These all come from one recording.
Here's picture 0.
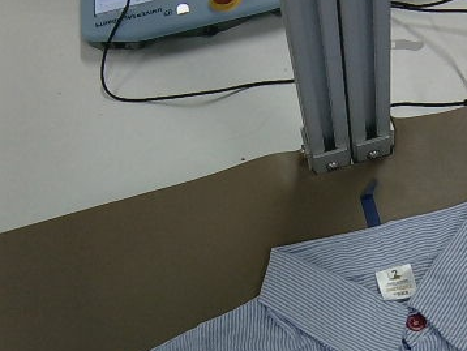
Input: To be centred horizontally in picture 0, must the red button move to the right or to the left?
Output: left
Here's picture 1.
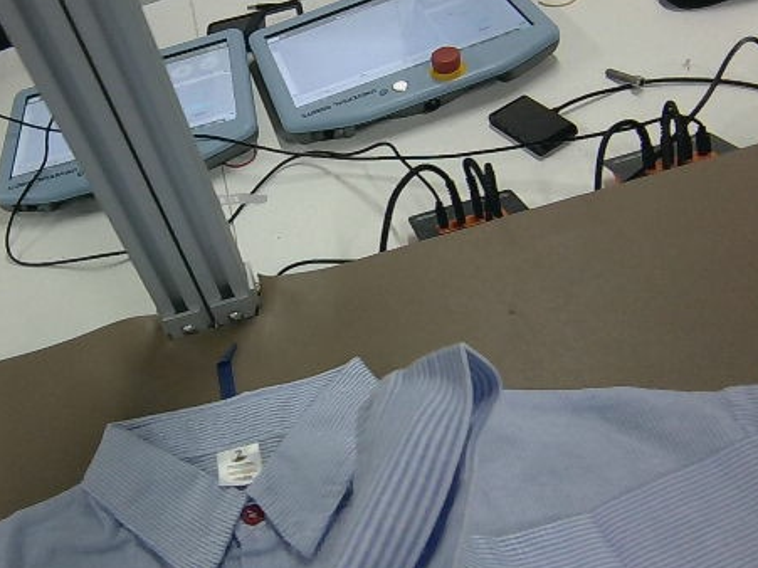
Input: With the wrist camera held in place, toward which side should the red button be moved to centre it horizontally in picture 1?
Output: right
